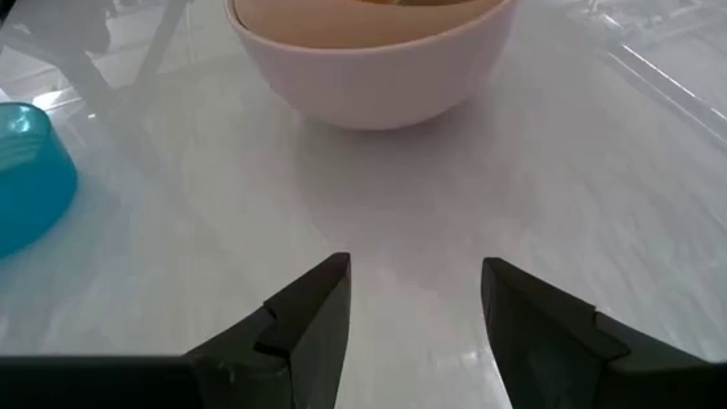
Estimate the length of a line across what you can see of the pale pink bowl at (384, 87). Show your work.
Real span ≈ 13.4 cm
Edges: (260, 69), (503, 46)
Apparent span = √((503 - 260)² + (69 - 46)²) = 244 px
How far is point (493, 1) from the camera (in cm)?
22.1
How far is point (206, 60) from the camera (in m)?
0.404
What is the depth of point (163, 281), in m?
0.239
